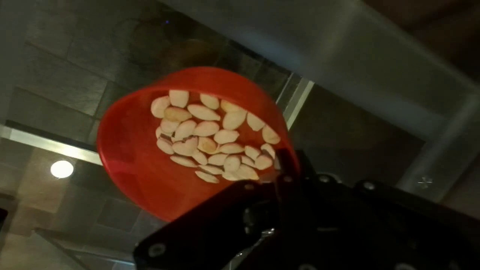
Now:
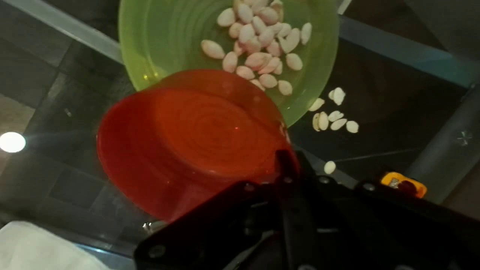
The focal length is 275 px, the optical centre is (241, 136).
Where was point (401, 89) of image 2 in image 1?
[355, 157]
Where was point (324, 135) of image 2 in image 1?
hidden
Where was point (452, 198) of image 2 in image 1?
hidden
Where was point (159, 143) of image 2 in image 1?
hidden
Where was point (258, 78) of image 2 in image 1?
[233, 171]
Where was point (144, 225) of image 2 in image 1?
out of view
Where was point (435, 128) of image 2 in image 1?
[394, 179]
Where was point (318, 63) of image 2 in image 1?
hidden
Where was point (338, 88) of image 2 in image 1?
hidden
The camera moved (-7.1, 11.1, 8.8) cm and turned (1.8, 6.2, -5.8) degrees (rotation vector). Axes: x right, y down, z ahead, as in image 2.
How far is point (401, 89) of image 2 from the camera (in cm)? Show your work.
Same point in image 1: (355, 157)
Lens distortion: small
Without the rotation = (355, 157) rotated by (-1.8, -6.2, 5.8) degrees = (319, 174)
Disparity in y = 174 - 89 = 85 px
Pixels from centre = 174 - 136 = 38 px
Depth = (focal length * move down - pixels from centre * move ahead) / disparity = (275 * 11.1 - 38 * 8.8) / 85 = (3052.5 - 334.4) / 85 = 2718.1 / 85 = 32.0 cm
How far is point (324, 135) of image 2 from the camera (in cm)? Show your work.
Same point in image 1: hidden, so can't triangulate
Depth ≈ 31.8 cm
